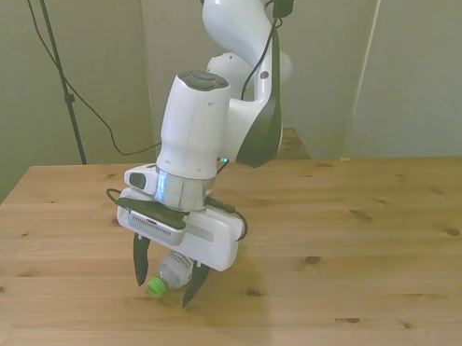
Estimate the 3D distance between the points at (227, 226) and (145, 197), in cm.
13.0
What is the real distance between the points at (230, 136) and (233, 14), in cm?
21.8
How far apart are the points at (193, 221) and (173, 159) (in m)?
0.096
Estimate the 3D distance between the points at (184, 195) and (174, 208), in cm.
3.3
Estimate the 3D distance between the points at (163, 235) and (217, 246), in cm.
8.9
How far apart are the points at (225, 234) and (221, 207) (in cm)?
3.8
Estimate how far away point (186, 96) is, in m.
0.451
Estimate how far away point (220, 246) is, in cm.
50.2
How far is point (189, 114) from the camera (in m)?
0.452
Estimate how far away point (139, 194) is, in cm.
54.1
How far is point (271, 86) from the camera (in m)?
0.572
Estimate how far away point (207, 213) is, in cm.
51.1
